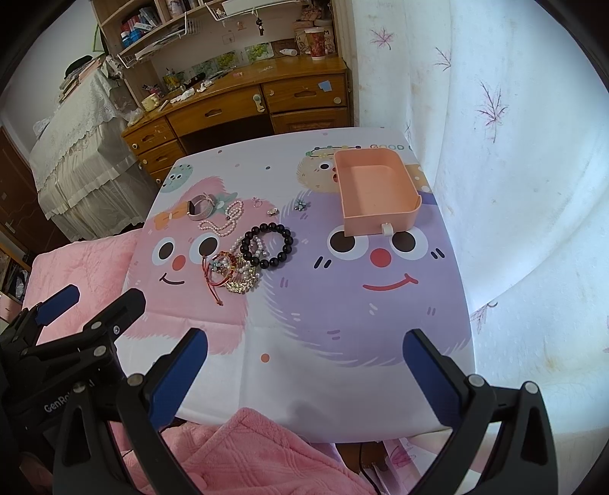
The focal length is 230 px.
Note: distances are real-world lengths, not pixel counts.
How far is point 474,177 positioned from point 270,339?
353 mm

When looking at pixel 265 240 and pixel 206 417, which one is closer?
pixel 206 417

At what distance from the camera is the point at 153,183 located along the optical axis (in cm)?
121.8

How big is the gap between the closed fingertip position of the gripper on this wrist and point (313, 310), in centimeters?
20.1

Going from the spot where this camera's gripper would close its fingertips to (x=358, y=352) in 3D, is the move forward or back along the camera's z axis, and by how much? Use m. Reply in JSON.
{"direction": "forward", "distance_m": 0.161}

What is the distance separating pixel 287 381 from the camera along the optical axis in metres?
0.285

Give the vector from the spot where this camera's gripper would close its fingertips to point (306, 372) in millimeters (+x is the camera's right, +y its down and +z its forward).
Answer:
(-1, 112, 159)

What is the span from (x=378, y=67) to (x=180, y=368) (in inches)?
25.80

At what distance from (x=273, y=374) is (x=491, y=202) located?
35.4cm

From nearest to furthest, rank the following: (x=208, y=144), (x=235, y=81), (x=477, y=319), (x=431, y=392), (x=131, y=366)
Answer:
(x=431, y=392) → (x=477, y=319) → (x=131, y=366) → (x=235, y=81) → (x=208, y=144)

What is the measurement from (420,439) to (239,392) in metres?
0.262

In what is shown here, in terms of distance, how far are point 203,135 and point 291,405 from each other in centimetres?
128.1

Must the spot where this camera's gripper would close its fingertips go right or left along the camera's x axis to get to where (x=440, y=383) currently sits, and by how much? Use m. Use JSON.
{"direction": "right", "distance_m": 0.051}

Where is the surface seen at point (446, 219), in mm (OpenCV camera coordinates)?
(245, -75, 349)

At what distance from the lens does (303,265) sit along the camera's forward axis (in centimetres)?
36.3

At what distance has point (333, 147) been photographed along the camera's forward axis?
496 mm

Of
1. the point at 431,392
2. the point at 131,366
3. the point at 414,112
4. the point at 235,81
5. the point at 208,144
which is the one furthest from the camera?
the point at 208,144

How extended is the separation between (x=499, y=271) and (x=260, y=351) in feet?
1.090

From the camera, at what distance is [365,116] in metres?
0.546

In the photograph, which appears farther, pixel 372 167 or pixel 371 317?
pixel 372 167

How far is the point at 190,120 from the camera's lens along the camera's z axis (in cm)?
83.8

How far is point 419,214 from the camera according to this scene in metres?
0.376

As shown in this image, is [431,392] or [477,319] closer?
[431,392]

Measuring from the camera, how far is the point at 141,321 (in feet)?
1.177

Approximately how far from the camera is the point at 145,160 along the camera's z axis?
3.313 ft

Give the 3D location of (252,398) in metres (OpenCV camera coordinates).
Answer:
(-0.074, 0.189, 0.279)

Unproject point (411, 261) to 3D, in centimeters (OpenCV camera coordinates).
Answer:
(16.5, -0.1, 33.8)
